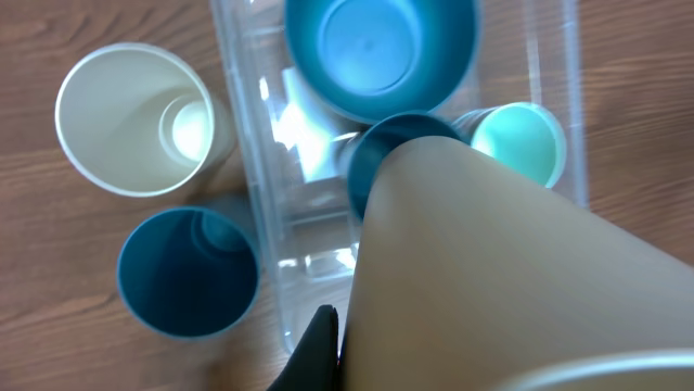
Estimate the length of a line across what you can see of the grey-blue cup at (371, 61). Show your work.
Physical span ~ 15.6 cm
Edges: (294, 61), (472, 61)
Span in pixels = 472 - 294 = 178 px
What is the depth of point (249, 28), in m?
0.37
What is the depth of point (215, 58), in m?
0.37
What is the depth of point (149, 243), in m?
0.26
